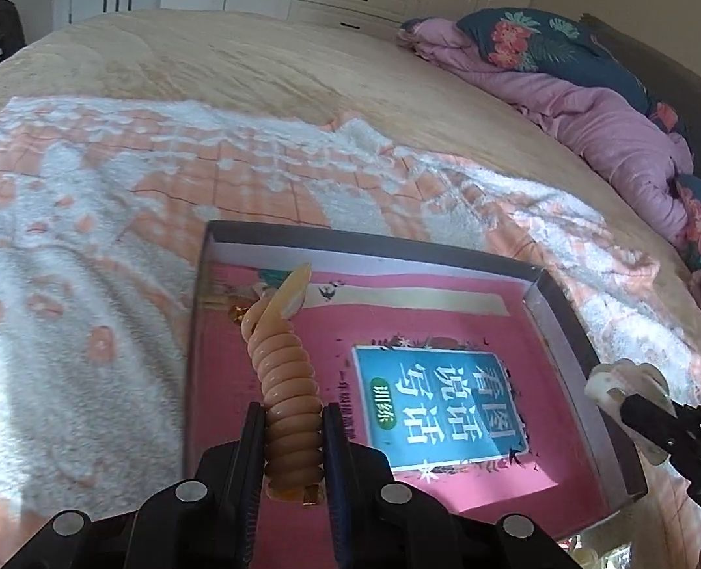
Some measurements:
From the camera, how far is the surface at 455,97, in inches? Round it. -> Approximately 39 inches.
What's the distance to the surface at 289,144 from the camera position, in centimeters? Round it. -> It's roughly 45 centimeters from the lens.
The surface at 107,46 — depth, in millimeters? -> Somewhere near 654 millimeters.
